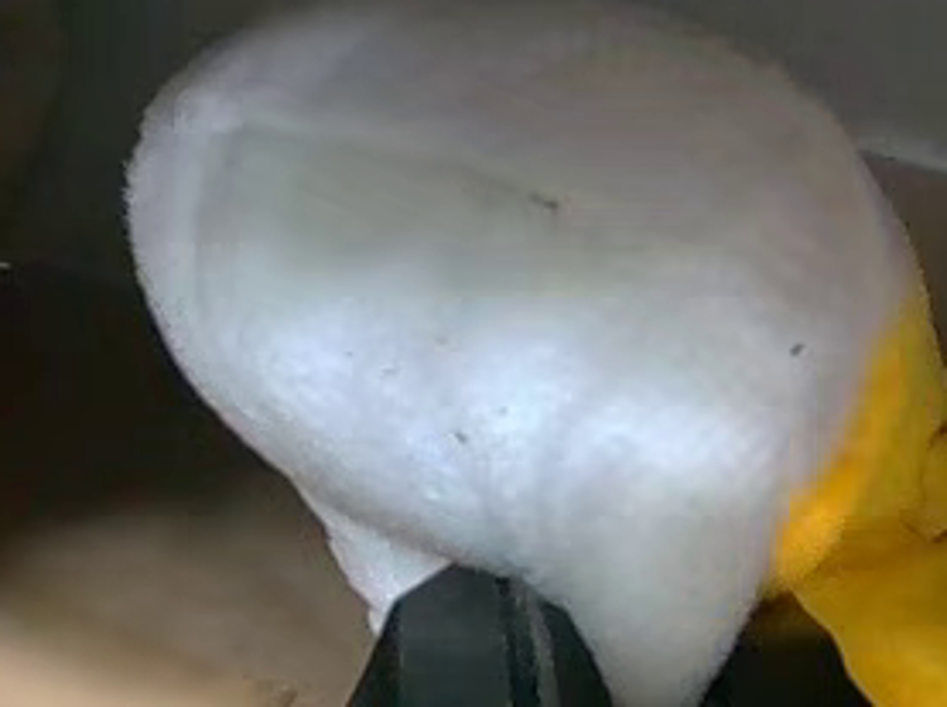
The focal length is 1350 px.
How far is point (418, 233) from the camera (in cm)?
7.5
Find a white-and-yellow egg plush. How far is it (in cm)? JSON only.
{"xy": [555, 292], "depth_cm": 7.1}
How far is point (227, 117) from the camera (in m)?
0.083
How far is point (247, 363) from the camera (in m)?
0.081
